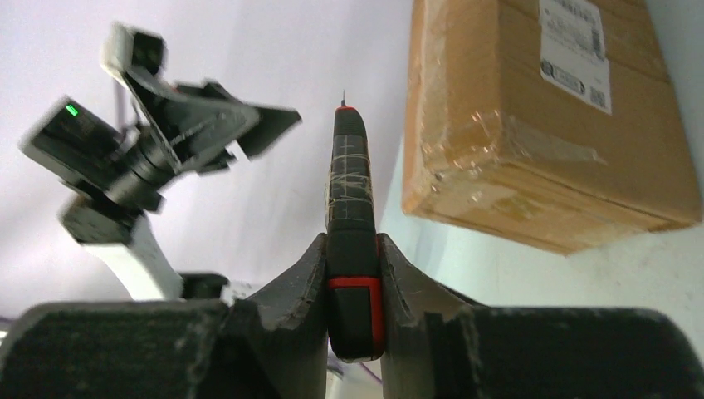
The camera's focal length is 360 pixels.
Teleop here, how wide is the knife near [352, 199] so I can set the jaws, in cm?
1.7
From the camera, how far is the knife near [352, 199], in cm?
13.6
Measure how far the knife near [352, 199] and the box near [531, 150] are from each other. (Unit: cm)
15.6
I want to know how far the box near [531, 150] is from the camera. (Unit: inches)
9.2
